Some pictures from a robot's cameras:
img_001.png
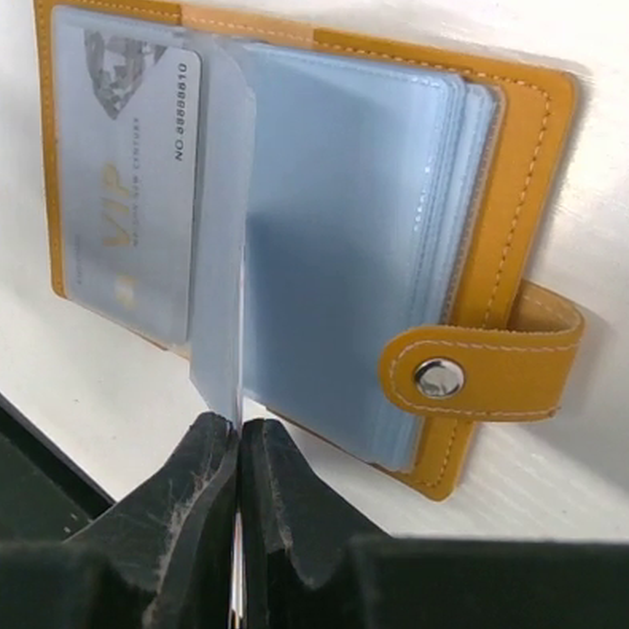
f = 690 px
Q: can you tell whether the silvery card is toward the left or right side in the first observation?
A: left
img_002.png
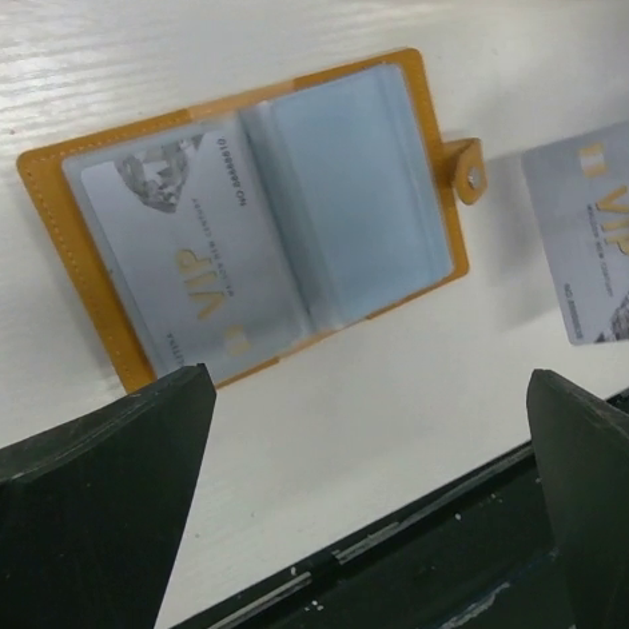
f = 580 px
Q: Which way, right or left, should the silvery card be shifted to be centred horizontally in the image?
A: left
